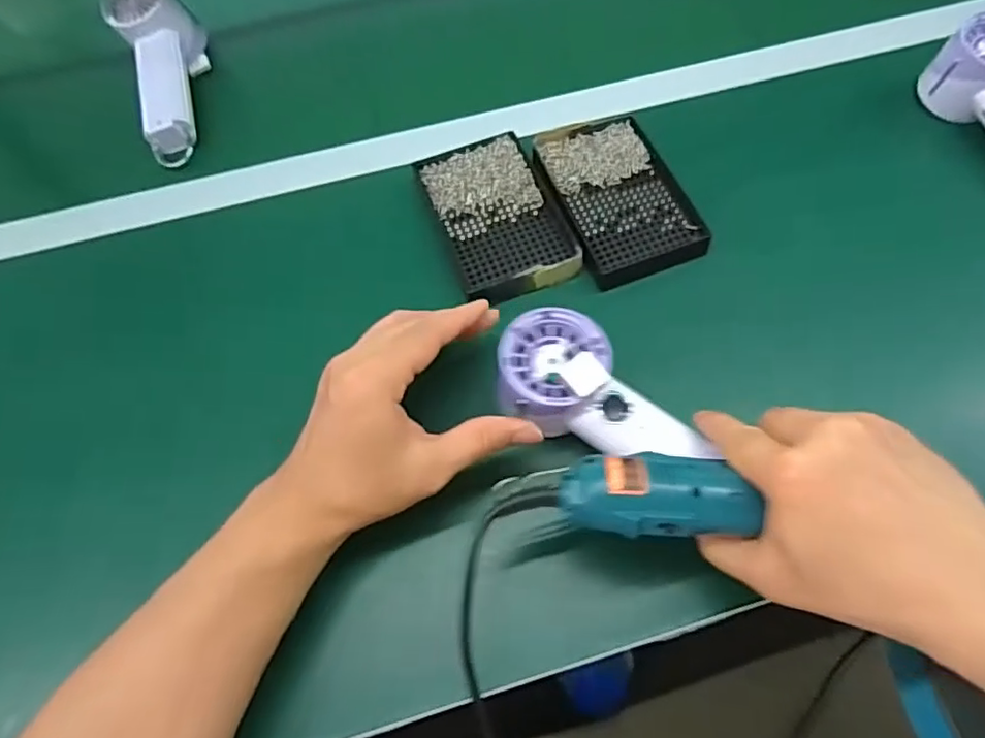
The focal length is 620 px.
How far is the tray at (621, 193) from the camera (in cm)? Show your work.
Edges: (588, 125), (658, 272)
Actual size ≈ 12.8 cm
Apparent size = sqrt((658 - 588)^2 + (272 - 125)^2) = 163 px
Depth = focal length * actual size / apparent size = 620 * 12.8 / 163 = 48.7 cm
